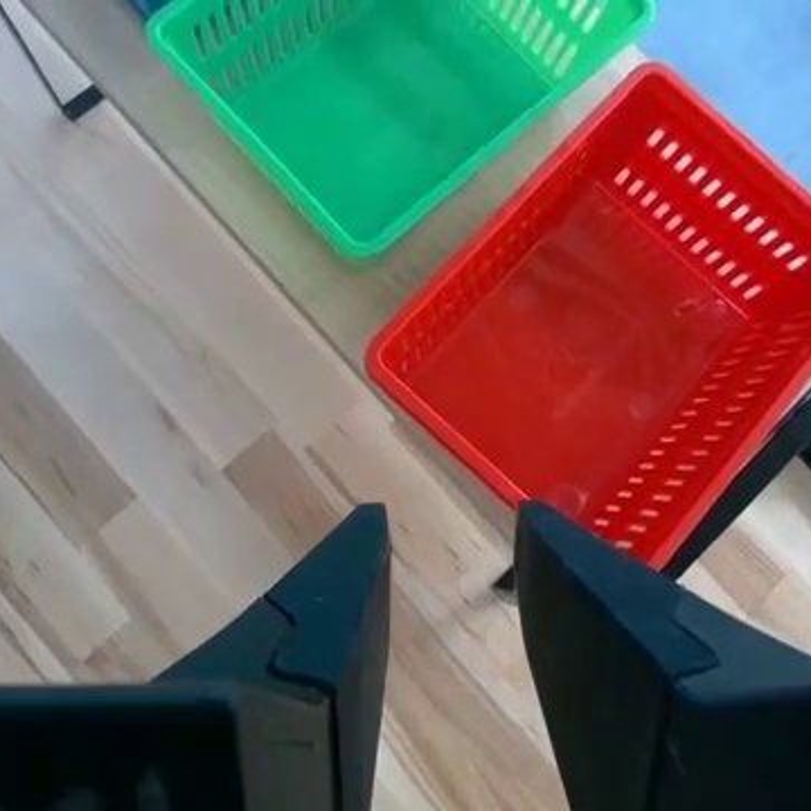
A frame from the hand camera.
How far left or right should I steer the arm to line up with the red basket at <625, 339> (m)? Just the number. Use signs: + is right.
0.088

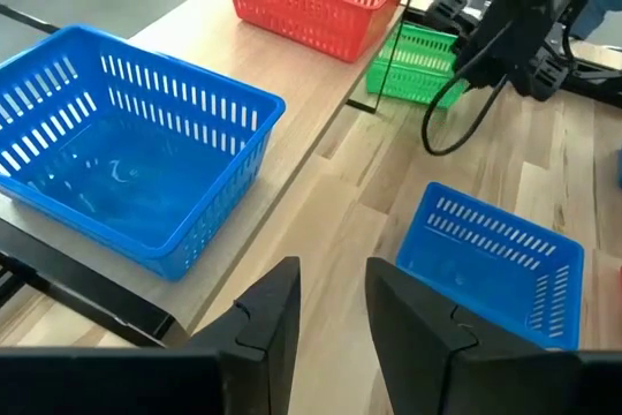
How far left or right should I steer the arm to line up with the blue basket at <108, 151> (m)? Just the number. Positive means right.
-0.143

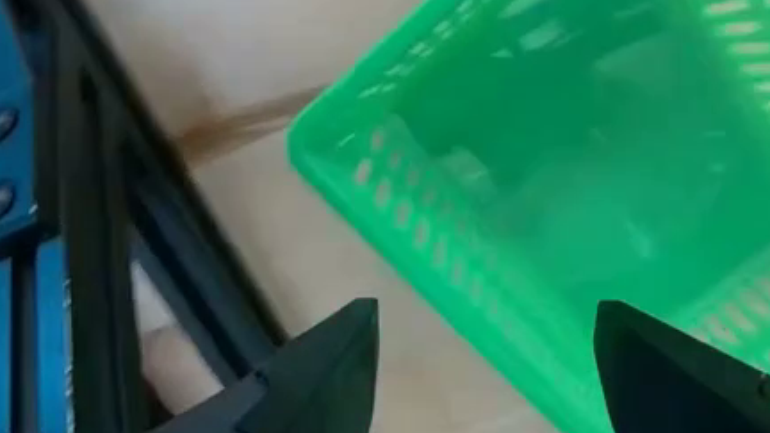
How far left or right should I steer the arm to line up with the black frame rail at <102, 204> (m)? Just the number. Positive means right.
-0.089

